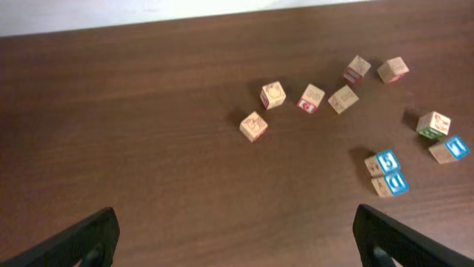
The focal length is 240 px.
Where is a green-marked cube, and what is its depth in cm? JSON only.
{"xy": [432, 124], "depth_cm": 38.7}
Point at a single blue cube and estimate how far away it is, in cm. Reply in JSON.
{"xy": [452, 148], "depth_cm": 37.5}
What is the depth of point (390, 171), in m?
0.358
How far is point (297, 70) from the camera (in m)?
0.439
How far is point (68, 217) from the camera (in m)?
0.337
